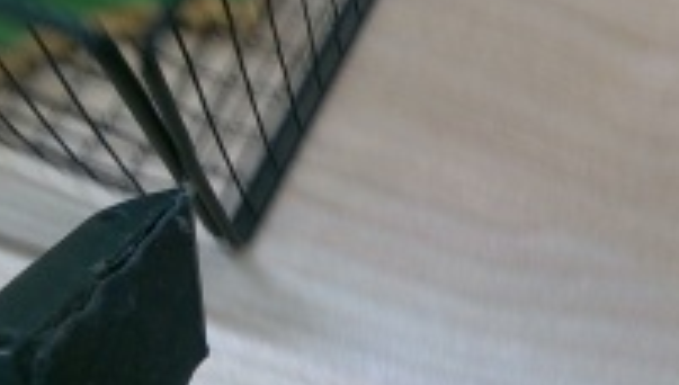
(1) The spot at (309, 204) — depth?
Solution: About 0.180 m.
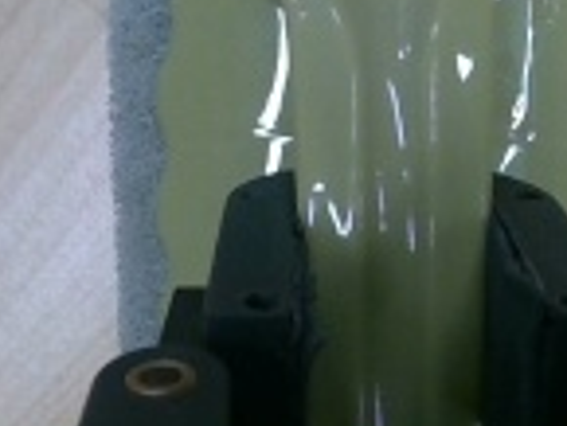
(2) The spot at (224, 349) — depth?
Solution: About 0.077 m.
